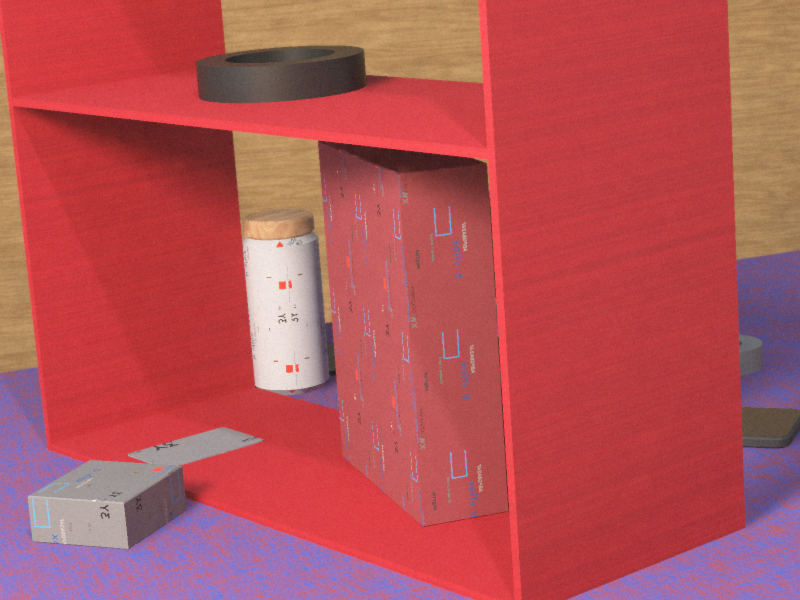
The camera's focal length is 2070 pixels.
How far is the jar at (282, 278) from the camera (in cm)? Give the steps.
True size ≈ 14.9 cm
Opposite edges: (277, 209), (293, 394)
Apparent size = sqrt((293 - 277)^2 + (394 - 209)^2) = 186 px
Depth = focal length * true size / apparent size = 2070 * 14.9 / 186 = 165.8 cm
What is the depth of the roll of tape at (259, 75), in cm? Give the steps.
True size ≈ 11.3 cm
Opposite edges: (197, 81), (364, 67)
Apparent size = sqrt((364 - 197)^2 + (81 - 67)^2) = 168 px
Depth = focal length * true size / apparent size = 2070 * 11.3 / 168 = 139.2 cm
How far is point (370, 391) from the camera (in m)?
1.38
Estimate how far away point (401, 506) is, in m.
1.35
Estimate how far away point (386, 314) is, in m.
1.32
